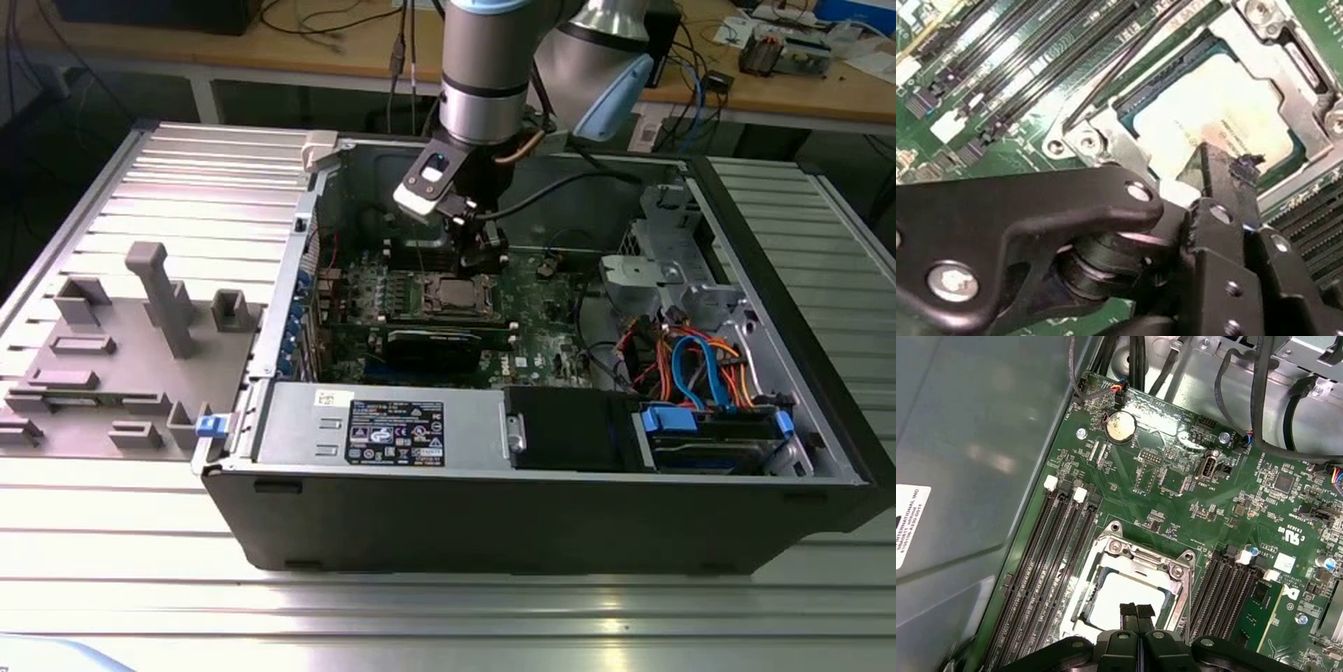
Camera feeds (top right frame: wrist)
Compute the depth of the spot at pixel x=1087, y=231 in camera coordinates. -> Roughly 4.0 inches.
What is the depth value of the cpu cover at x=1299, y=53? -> Roughly 6.7 inches.
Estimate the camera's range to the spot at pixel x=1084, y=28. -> Roughly 6.9 inches.
